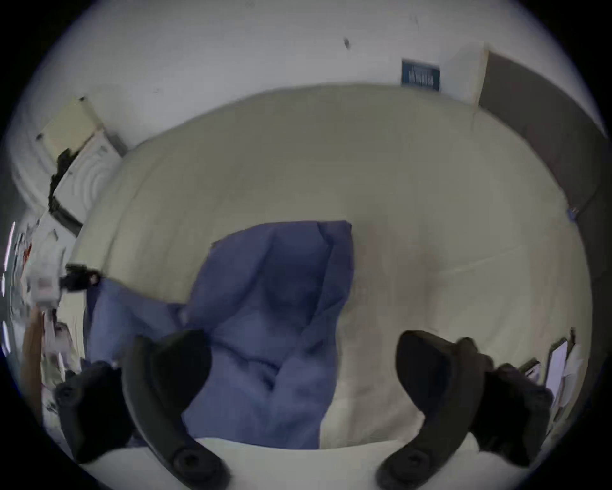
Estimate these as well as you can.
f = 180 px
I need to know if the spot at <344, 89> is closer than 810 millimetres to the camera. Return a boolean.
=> true
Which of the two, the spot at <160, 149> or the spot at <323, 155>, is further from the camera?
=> the spot at <160, 149>
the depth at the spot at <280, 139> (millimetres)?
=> roughly 280 millimetres
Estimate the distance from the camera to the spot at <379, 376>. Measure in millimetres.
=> roughly 115 millimetres
